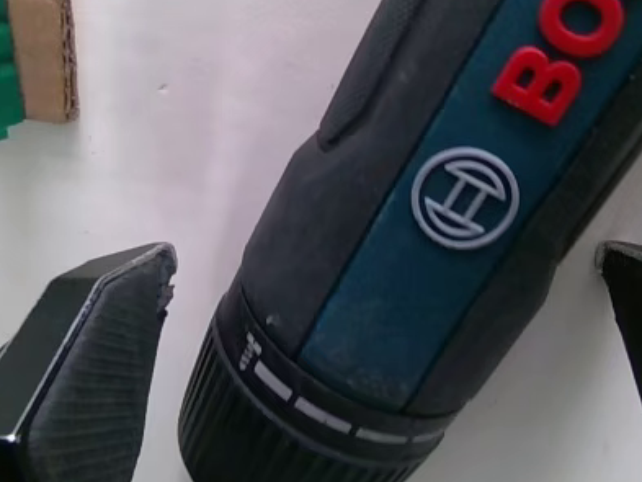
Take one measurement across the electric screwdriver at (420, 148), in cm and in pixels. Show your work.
Actual span ≈ 3.6 cm
Endpoints: (336, 90), (566, 251)
Apparent span = √((566 − 336)² + (251 − 90)²) = 281 px
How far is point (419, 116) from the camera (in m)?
0.075
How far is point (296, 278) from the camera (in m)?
0.086
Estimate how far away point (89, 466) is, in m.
0.070
